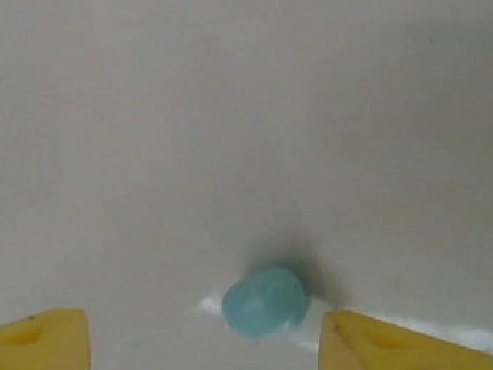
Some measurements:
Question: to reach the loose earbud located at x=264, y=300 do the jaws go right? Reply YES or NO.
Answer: YES

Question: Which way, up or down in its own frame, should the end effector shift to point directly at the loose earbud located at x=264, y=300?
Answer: Move down.

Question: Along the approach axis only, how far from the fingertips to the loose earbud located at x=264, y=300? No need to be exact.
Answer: 0.03 m in the pointing direction.

